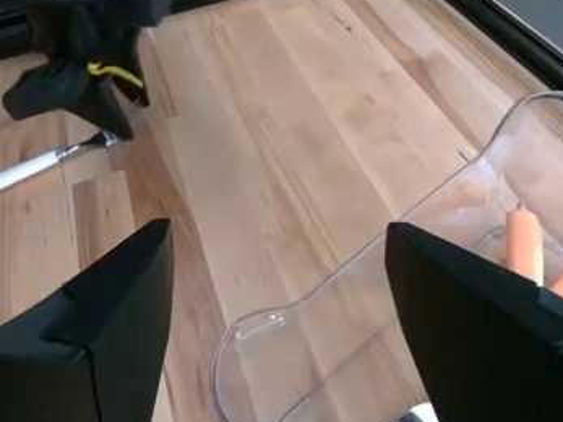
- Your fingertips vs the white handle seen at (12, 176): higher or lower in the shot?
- The fingertips are lower in the shot.
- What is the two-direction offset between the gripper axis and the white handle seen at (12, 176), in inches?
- Aligning the claw with the white handle seen at (12, 176) in the tool frame takes 8.2 in to the left and 4.8 in down.
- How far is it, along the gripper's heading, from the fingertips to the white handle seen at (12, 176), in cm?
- 31.2 cm in the pointing direction.
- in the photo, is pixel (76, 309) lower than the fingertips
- Yes.
